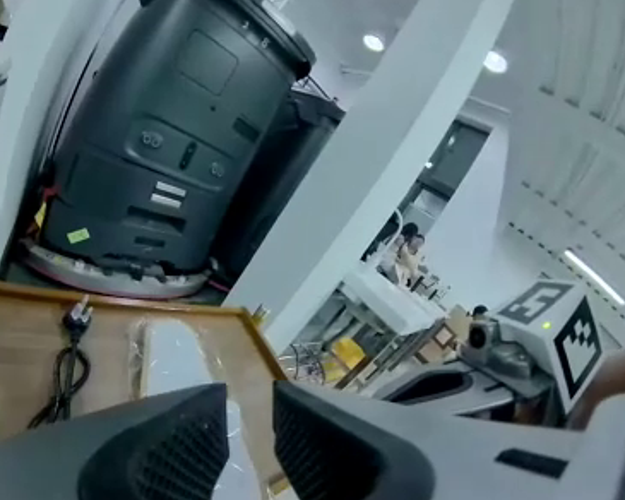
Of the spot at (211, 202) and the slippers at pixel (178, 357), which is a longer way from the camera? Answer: the spot at (211, 202)
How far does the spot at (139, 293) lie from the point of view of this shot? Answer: 70.0 centimeters
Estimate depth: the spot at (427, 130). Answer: 75.1 centimeters
